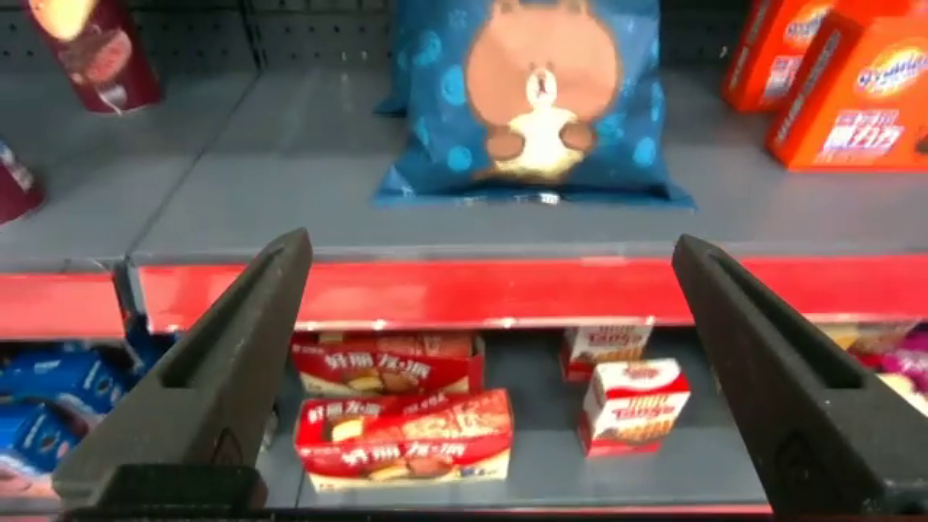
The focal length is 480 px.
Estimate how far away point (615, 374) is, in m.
0.54
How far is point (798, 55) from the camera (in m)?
0.39
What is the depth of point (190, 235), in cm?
30.1
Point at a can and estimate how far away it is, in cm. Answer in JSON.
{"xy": [89, 31], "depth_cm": 38.3}
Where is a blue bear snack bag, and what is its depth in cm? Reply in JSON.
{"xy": [537, 93], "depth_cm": 27.3}
